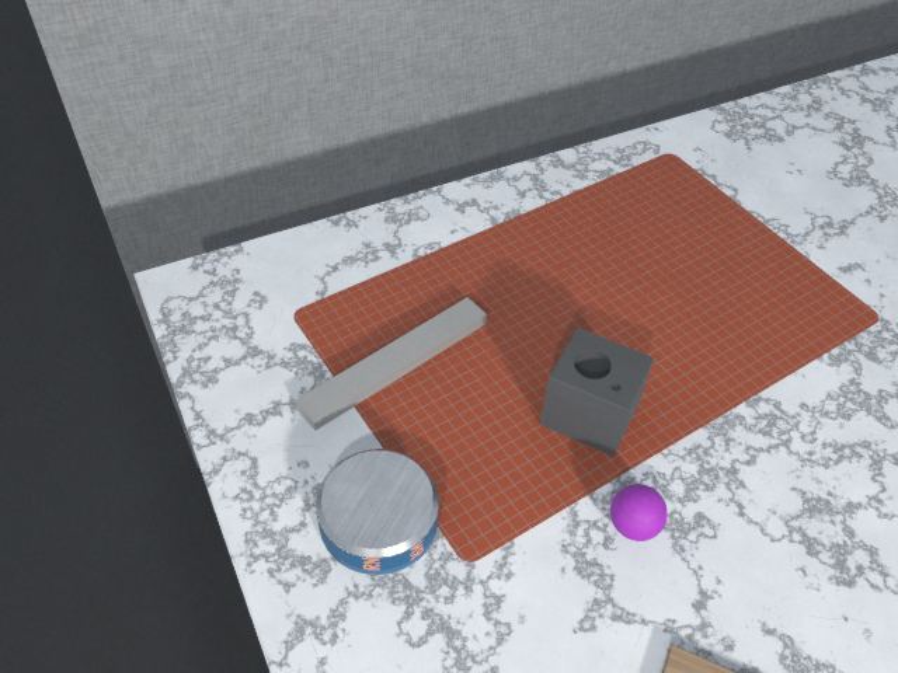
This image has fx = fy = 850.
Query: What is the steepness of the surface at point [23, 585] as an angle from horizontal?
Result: 0°.
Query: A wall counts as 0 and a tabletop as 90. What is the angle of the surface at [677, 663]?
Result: 89°.
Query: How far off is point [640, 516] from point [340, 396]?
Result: 0.246 m.
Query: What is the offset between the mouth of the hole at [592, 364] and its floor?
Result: 0.014 m.
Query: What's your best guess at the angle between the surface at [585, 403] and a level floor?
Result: 90°.
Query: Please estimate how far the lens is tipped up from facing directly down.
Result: 40°.
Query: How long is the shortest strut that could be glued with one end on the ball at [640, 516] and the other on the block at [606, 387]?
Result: 0.039 m.
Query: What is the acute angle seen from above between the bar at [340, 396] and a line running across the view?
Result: 40°.
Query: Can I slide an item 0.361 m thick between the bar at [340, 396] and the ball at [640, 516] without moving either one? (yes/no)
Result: No.
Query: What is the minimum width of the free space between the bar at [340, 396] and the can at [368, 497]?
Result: 0.052 m.
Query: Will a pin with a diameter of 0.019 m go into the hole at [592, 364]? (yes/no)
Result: Yes.
